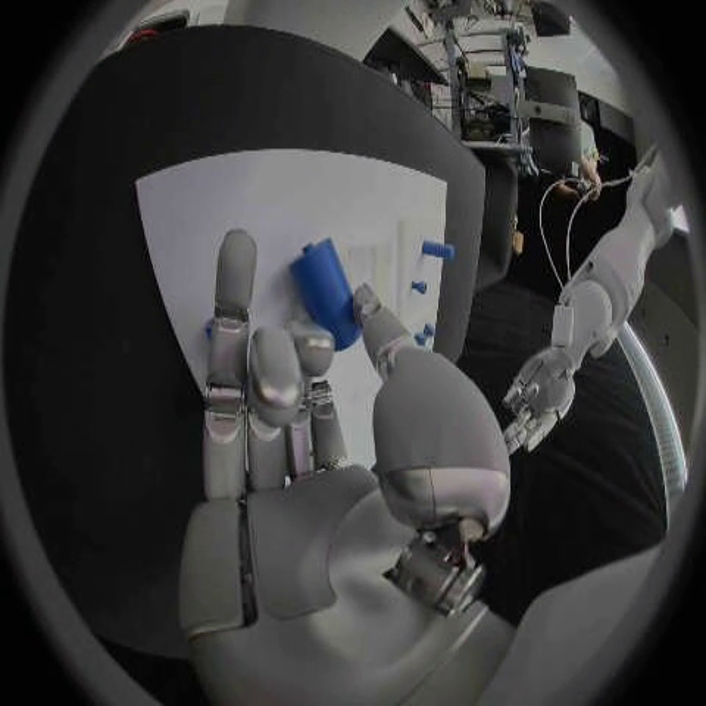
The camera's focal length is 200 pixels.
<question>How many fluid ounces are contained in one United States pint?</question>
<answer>16 US fluid ounces.</answer>
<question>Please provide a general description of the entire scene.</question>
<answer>A grey robotic hand reaches over a white sheet on a dark table, with its thumb and fingers close to a blue cylindrical object. Several smaller blue pieces rest nearby, and another robotic arm and hand are visible to the right. Assorted equipment appears in the background.</answer>
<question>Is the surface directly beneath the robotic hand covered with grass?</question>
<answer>No, it is not.</answer>
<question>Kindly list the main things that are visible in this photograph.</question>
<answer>Visible are robotic hands, a robotic arm, blue parts, a white sheet, a dark table, white cables and background equipment.</answer>
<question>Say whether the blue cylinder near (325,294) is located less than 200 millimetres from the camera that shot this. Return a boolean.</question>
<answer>true</answer>
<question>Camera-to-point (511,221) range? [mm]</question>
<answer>944</answer>
